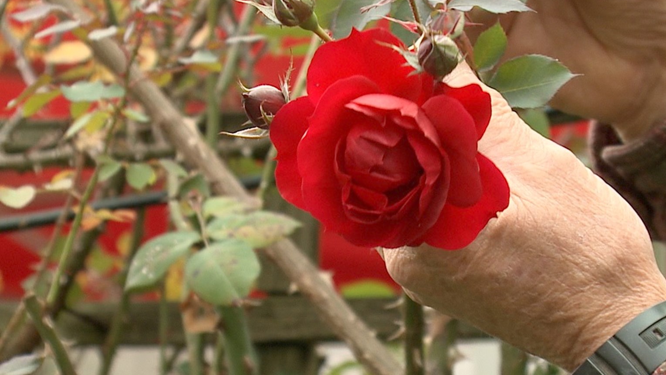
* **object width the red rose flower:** 8 centimetres
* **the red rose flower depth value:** 44 centimetres
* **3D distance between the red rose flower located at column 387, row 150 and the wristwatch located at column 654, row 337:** 17 centimetres
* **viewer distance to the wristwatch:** 54 centimetres
